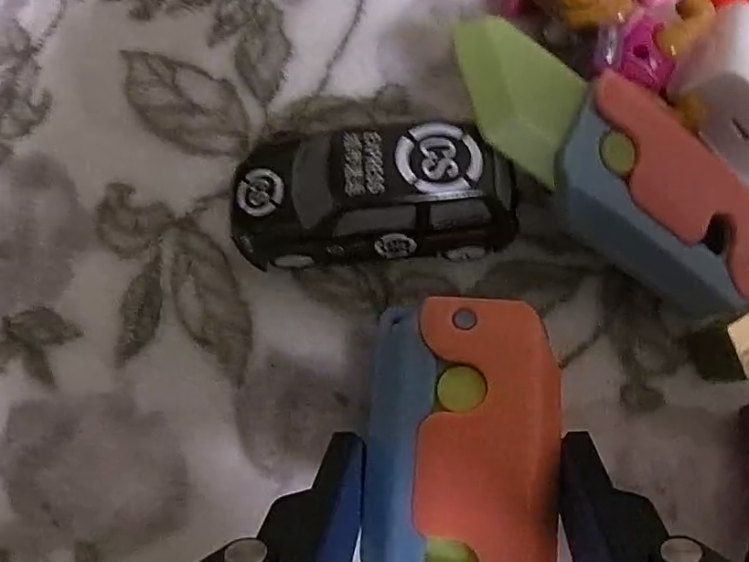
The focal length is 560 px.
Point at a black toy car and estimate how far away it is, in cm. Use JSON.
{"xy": [420, 189], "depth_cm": 12.2}
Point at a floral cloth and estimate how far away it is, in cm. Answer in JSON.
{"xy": [8, 354], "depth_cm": 12.4}
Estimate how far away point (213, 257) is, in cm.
13.8
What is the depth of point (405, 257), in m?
0.14
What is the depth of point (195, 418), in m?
0.13
